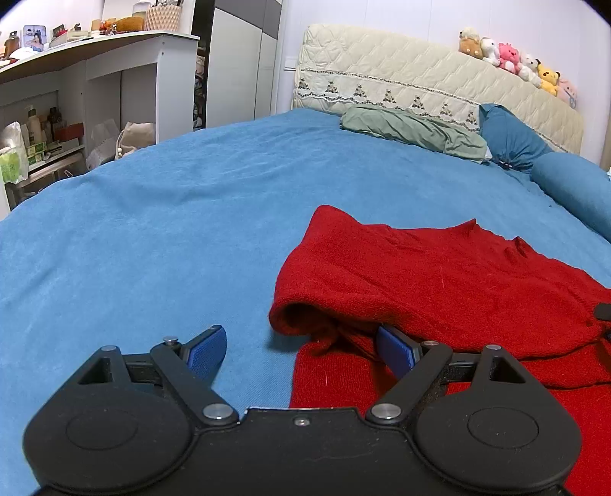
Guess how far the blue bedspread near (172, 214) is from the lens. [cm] 25.8 cm
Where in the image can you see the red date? I don't see a red date.
